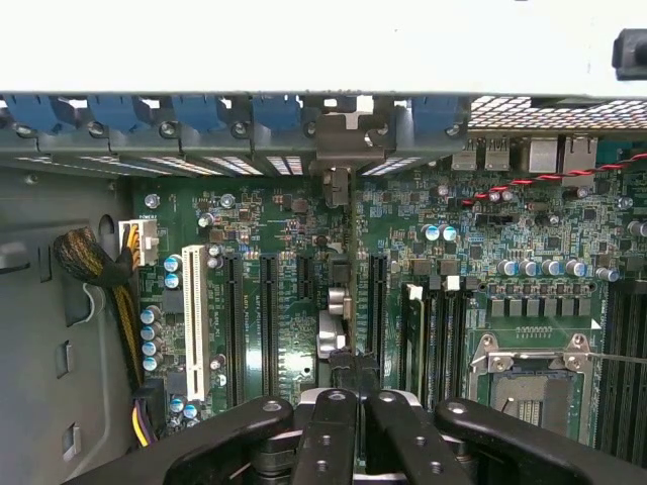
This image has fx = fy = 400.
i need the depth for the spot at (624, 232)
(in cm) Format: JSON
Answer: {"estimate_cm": 23.1}
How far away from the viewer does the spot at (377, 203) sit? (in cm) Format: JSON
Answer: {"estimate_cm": 22.5}
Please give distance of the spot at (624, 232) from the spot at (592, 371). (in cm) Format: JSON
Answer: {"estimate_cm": 8.5}
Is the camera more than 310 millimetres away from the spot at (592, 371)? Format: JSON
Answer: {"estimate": false}
